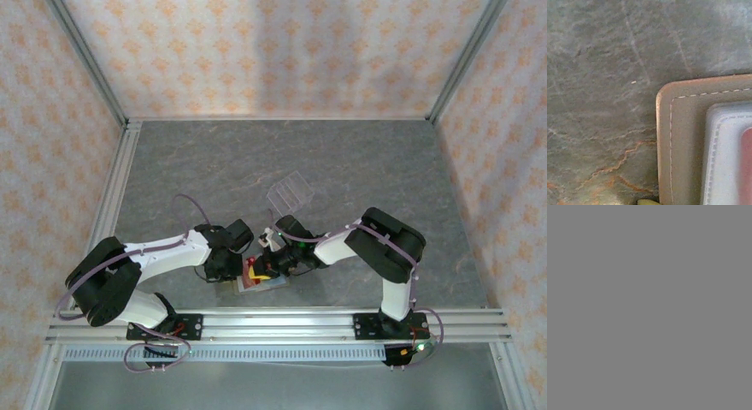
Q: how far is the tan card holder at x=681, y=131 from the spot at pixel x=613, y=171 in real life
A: Just about 0.025 m.
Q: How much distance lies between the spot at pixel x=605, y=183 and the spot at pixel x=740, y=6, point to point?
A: Looks like 0.064 m.
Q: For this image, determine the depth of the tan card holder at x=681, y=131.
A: The camera is 0.076 m from the tan card holder at x=681, y=131.
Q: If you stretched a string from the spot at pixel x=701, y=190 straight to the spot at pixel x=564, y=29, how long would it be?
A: Best guess: 0.063 m.
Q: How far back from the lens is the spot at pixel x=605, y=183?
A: Its depth is about 0.083 m.
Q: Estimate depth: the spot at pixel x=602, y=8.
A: I'd say 0.062 m.
